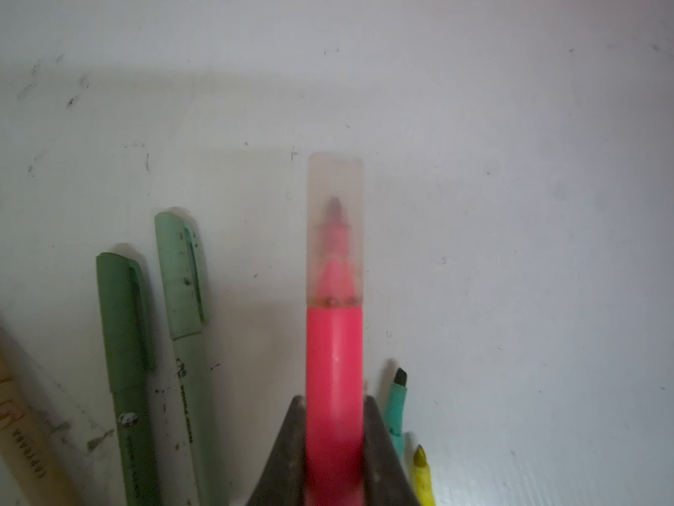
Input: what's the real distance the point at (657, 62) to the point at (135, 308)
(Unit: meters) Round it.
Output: around 0.44 m
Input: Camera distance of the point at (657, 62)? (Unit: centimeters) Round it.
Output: around 25 cm
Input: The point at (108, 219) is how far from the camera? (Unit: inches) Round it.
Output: around 6 in
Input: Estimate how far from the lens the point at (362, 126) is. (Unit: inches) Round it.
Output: around 7 in
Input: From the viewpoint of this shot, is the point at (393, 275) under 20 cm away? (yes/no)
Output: yes
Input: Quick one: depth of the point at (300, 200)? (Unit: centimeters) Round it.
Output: around 16 cm
